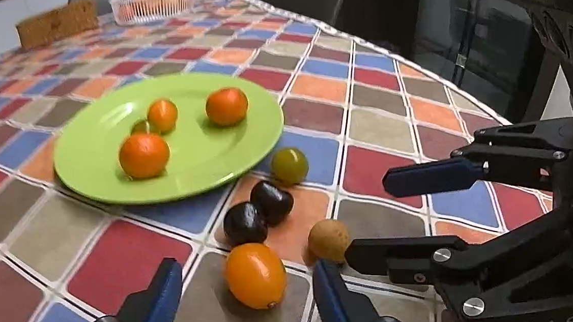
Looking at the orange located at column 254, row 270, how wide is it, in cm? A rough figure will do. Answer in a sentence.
Measured across, the orange located at column 254, row 270 comes to 3 centimeters.

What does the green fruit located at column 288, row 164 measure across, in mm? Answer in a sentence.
The green fruit located at column 288, row 164 is approximately 28 millimeters in width.

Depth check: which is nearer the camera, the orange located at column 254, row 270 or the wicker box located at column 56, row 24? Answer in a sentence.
Of the orange located at column 254, row 270 and the wicker box located at column 56, row 24, the lower depth value goes to the orange.

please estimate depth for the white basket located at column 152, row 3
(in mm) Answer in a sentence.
From where the picture was taken, the white basket located at column 152, row 3 is about 727 millimeters away.

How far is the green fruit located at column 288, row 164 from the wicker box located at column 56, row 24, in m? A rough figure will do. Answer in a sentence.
The green fruit located at column 288, row 164 and the wicker box located at column 56, row 24 sit about 0.88 meters from each other.

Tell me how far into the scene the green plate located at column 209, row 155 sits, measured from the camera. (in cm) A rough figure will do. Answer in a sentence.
The green plate located at column 209, row 155 is at a depth of 26 centimeters.

